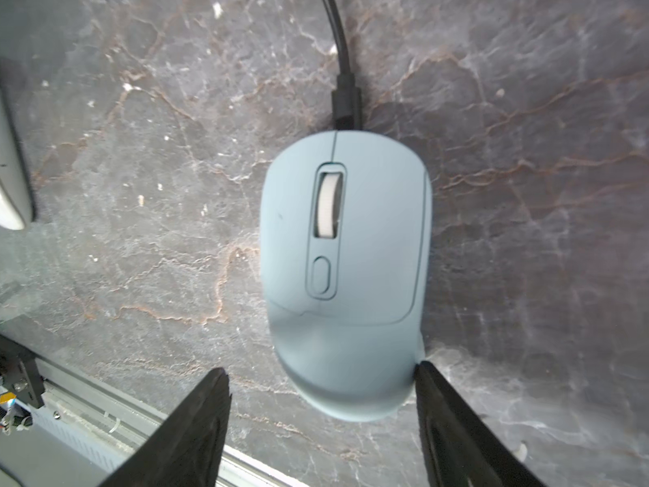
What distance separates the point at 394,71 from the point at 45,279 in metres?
0.305

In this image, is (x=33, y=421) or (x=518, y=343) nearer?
(x=518, y=343)

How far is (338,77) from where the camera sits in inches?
3.74

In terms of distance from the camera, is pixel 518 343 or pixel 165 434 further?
pixel 518 343

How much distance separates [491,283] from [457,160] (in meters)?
0.043

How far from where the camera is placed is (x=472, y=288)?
0.339 ft

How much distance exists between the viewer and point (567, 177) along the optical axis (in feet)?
0.275

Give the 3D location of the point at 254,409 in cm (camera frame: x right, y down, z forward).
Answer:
(-4.4, 9.6, 17.1)

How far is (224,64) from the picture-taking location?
0.113 meters

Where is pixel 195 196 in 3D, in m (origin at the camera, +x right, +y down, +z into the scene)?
(-0.067, -0.023, 0.140)

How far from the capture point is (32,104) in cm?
16.8

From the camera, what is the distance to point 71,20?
5.37 inches

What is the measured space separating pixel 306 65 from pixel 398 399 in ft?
0.375

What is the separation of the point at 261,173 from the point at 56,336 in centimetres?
27.7

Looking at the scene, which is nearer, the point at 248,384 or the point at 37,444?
the point at 248,384

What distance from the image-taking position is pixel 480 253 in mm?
99

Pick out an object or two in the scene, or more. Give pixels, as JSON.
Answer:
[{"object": "black cable", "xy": [346, 100]}, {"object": "blue wireless mouse", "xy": [344, 274]}]

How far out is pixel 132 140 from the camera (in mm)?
144
